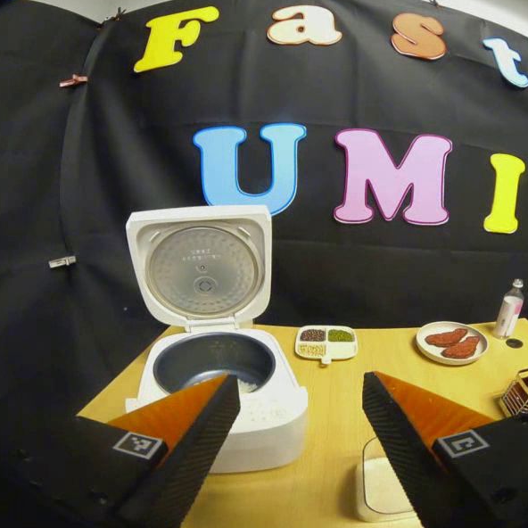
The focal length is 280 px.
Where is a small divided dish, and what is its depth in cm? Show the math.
Pixel: (327, 342)
Edges: (294, 345), (358, 345)
Span in pixels = 358 − 294 = 64 px
True span ≈ 16.2 cm
Distance from the camera = focal length × true span ÷ span in pixels = 280 × 16.2 ÷ 64 = 70.9 cm
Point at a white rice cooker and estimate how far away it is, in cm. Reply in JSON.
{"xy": [270, 431], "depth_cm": 25.3}
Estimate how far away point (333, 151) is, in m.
0.745
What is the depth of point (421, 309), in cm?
82.7
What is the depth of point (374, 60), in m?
0.665
